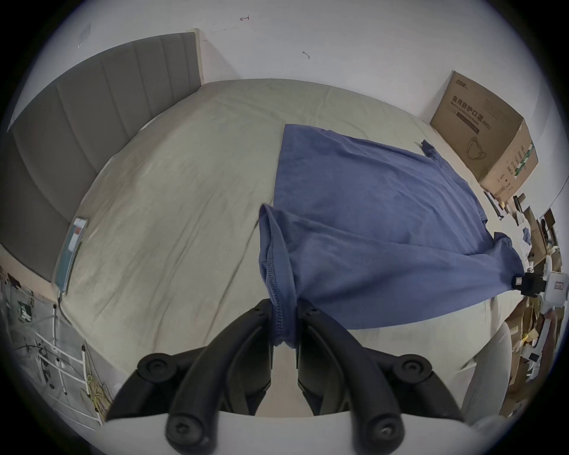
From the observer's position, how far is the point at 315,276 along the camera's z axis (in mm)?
163

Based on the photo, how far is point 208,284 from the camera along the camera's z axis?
16.5 cm

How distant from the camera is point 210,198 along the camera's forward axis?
0.225 m

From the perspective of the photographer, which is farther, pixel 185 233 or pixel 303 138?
pixel 303 138

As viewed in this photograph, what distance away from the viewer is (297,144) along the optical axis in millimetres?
301

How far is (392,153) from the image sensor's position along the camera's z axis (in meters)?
0.326

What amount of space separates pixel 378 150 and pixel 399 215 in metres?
0.191

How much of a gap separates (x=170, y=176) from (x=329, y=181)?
27.2 centimetres

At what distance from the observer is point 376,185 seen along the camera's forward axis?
25.5 centimetres

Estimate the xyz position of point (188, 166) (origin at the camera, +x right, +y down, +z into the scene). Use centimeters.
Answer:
(-17.2, -11.0, 25.8)

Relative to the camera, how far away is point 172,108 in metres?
0.442

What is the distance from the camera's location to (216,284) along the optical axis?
0.166 meters

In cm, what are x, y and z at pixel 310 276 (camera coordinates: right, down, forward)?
(2.5, 4.8, 16.2)

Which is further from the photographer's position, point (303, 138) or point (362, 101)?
point (362, 101)

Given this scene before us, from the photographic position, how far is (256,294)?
0.542 feet

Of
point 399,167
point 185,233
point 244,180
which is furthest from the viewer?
point 399,167

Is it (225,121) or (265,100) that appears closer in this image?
(225,121)

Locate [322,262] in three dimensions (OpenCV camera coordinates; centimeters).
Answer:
(4.0, 3.6, 17.3)

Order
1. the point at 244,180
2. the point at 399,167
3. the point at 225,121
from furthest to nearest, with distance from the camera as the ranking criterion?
1. the point at 225,121
2. the point at 399,167
3. the point at 244,180

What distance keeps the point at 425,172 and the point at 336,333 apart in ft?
1.435

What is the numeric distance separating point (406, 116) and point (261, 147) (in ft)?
2.909

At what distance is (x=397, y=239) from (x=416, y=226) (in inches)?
2.40

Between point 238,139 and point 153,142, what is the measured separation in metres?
0.247
